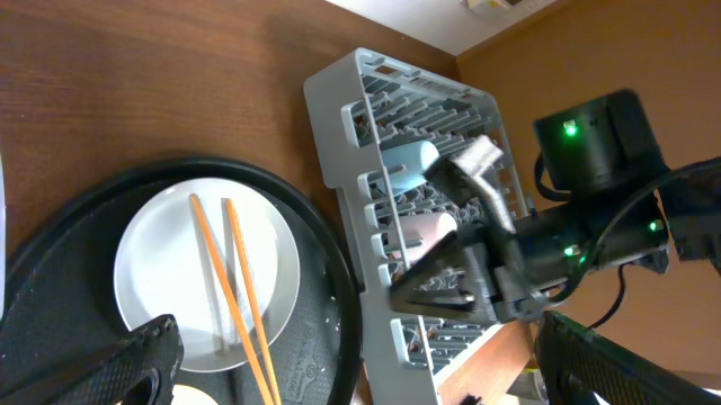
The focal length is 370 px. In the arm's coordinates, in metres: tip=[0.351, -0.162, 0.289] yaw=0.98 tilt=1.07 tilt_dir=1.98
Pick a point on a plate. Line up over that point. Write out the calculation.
Plate: pixel (166, 282)
Going straight down, the gripper lands at: (97, 337)
Gap right in the image ≈ 0.043 m
Gap up in the image ≈ 0.049 m
Image right, in the arm's axes = (cos(yaw), sin(yaw)) = (cos(0.98), sin(0.98)) = (0.557, 0.830)
Image up, in the arm's axes = (-sin(yaw), cos(yaw)) = (-0.830, 0.557)
Move = gap right · image right + gap up · image up = 0.043 · (0.557, 0.830) + 0.049 · (-0.830, 0.557) = (-0.017, 0.063) m
Goal = tip + move = (0.351, -0.162) + (-0.017, 0.063) = (0.334, -0.099) m
Distance to move = √((-0.017)² + 0.063²) = 0.065 m
Lined up before the move (within 0.02 m)? 0.065 ≥ 0.02, so no
